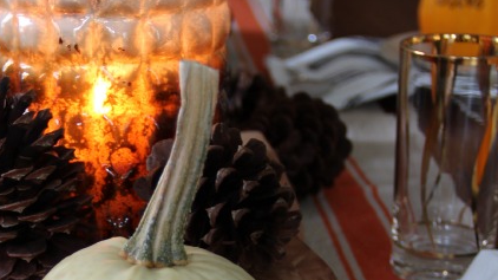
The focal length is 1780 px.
Let me know the depth of the green pumpkin stem at <177, 175>. Give it in cm. Use a full sentence.
Relative to the camera, the green pumpkin stem at <177, 175> sits at a depth of 63.8 cm.
